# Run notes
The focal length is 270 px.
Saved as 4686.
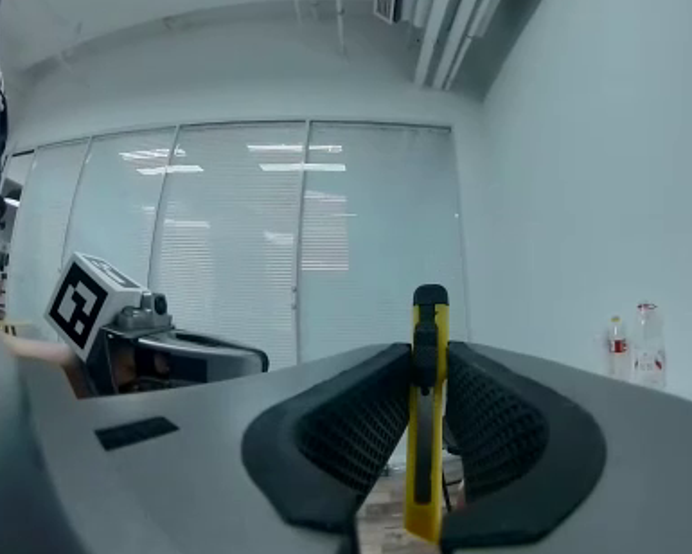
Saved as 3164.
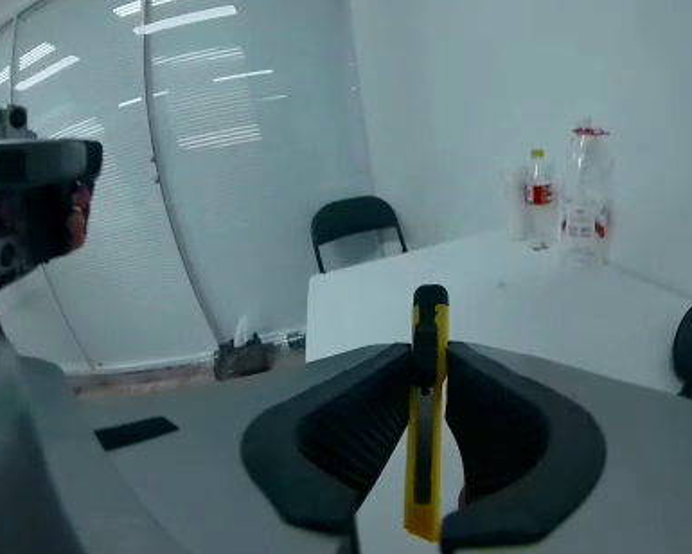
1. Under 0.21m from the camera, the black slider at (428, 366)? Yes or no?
Yes
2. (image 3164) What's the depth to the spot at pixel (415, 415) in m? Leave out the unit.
0.11
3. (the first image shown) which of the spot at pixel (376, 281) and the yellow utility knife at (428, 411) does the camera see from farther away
spot at pixel (376, 281)
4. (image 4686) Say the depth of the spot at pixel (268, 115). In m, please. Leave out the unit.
1.93
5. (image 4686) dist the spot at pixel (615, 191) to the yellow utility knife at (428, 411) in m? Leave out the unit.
1.11
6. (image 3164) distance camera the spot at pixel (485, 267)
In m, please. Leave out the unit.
0.55
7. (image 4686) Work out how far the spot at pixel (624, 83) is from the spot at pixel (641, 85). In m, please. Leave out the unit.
0.08
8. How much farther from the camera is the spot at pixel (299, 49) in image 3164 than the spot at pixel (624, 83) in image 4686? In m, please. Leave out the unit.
0.67
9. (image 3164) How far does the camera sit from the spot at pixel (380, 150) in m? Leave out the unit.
1.35
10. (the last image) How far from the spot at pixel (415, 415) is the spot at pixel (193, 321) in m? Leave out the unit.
1.79
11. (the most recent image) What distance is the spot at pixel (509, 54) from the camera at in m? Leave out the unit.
0.44
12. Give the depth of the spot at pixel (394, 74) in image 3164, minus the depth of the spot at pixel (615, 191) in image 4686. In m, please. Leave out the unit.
0.56
